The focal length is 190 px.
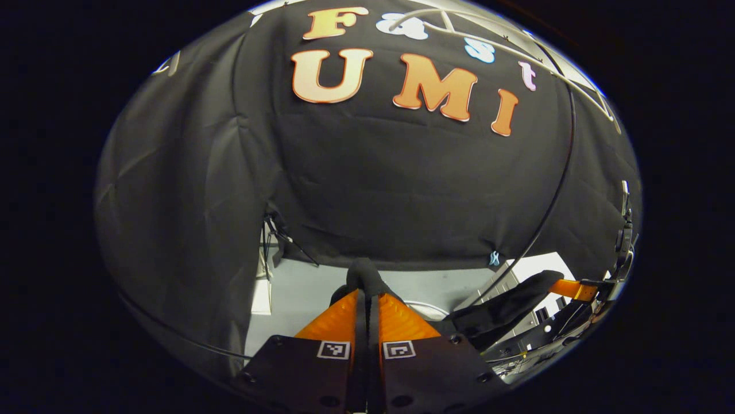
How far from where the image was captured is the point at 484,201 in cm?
96.0

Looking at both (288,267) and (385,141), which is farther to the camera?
(288,267)

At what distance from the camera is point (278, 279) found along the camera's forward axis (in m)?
0.991

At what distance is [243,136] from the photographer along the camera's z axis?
626 millimetres

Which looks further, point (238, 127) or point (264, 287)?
point (264, 287)

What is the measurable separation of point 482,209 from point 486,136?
51.3cm

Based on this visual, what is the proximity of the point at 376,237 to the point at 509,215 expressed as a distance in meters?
0.983

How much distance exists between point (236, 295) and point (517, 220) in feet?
6.251

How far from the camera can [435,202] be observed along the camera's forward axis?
3.130 feet

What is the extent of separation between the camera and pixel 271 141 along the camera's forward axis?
758 mm

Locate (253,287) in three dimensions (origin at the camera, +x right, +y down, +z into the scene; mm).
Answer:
(-659, 514, 830)

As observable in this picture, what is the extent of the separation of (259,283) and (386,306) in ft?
3.621

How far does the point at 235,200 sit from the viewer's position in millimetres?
661

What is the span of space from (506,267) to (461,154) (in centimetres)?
64.1

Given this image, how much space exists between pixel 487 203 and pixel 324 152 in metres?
1.000

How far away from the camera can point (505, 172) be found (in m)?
0.843

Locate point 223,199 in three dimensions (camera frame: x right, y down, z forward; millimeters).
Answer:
(-595, -45, 589)

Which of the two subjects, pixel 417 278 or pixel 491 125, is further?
pixel 417 278

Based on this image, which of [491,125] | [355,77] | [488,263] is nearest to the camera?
[355,77]

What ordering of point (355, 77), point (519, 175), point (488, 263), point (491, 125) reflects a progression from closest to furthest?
point (355, 77) < point (491, 125) < point (519, 175) < point (488, 263)

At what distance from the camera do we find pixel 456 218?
102.6 cm

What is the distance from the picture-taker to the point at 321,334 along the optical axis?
0.256 ft

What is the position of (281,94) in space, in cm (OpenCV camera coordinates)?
(-38.1, -58.2, 60.2)
